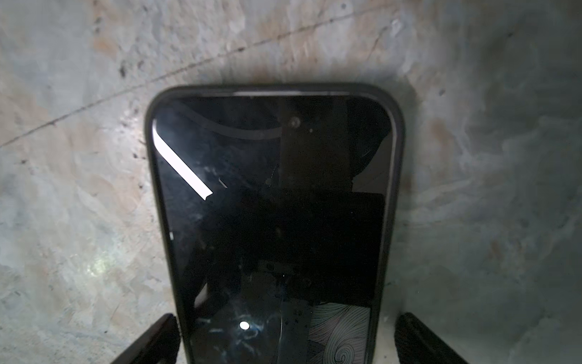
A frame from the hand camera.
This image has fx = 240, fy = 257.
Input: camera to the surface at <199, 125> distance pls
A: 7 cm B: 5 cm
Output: A: 7 cm
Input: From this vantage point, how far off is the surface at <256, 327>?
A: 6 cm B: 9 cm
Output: B: 9 cm
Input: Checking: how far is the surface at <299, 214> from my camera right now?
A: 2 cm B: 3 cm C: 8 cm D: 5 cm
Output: C: 8 cm
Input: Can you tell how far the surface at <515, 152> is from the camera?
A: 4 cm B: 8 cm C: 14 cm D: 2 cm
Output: B: 8 cm
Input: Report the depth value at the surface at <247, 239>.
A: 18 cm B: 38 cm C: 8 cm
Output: C: 8 cm
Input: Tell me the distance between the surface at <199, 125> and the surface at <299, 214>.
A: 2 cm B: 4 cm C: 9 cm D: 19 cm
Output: B: 4 cm
